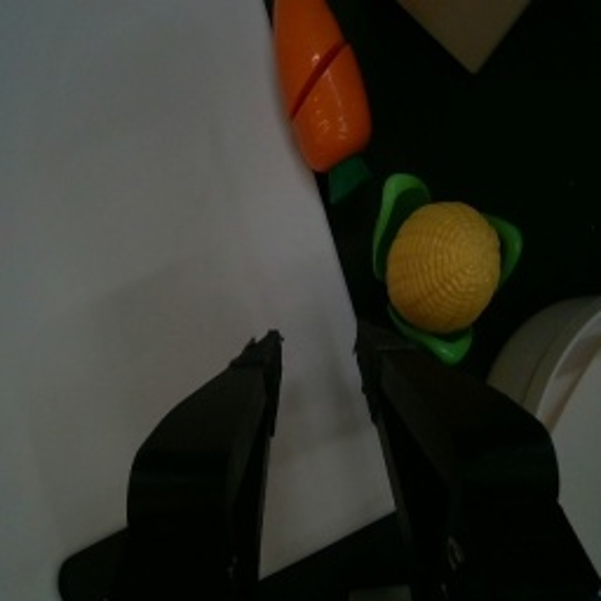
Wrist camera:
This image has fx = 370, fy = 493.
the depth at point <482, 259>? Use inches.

4.2

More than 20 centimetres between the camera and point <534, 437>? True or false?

false

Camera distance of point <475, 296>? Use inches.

4.4

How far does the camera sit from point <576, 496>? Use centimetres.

17.6

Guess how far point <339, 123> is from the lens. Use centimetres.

15.4

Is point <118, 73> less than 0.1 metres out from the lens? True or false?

false

